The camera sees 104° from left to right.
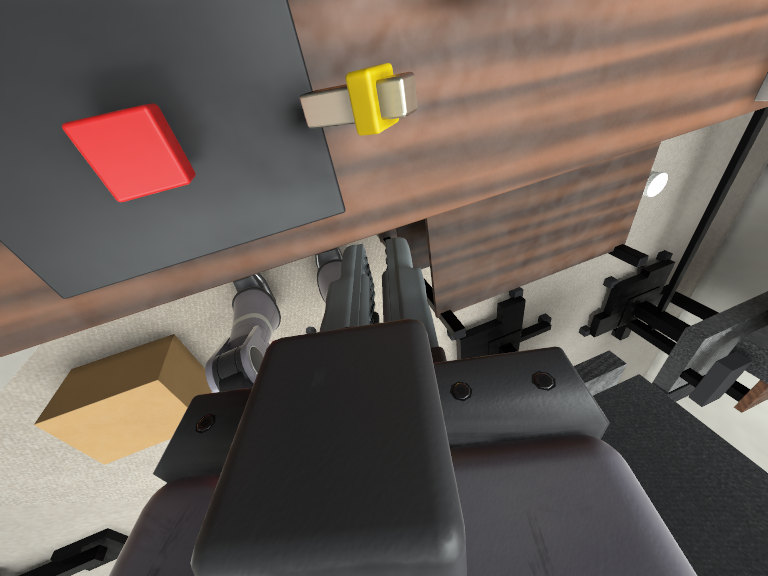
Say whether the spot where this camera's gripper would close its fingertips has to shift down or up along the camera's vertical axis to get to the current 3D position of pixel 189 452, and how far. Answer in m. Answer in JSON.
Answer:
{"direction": "down", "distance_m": 0.049}

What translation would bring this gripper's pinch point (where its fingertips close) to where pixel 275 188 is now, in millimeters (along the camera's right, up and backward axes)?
(-64, 48, -26)

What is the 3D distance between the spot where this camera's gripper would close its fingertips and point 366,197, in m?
0.151

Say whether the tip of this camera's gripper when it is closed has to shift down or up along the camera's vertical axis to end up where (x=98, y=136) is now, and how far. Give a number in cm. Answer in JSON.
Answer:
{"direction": "up", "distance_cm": 5.1}

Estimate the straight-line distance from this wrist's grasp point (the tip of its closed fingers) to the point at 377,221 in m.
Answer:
0.158

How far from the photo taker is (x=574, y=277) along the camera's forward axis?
169.3cm

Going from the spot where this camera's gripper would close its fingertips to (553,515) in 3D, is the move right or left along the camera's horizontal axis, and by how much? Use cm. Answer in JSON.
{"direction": "right", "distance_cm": 2.9}

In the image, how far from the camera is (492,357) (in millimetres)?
72

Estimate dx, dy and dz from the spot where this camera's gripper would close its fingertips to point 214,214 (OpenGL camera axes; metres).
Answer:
(-0.100, 0.032, -0.023)

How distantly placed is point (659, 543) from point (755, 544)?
1.308 meters

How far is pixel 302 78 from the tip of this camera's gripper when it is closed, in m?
0.107

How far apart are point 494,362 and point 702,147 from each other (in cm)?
217.9

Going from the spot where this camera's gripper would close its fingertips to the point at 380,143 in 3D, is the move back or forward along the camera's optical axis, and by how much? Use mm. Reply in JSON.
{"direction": "forward", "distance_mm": 108}

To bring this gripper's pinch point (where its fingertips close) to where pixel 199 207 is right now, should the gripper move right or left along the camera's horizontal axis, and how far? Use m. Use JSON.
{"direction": "left", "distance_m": 0.106}

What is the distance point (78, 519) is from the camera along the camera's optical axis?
146.8 centimetres

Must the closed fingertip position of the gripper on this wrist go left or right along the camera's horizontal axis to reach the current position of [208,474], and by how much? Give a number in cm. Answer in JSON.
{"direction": "left", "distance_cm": 3.5}

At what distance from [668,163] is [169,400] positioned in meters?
2.340

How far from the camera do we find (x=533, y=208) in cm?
54.4

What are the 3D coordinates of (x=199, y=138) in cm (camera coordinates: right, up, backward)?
(-9.8, 7.9, -15.9)

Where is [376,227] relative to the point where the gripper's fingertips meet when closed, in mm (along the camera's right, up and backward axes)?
(-5, 50, -151)
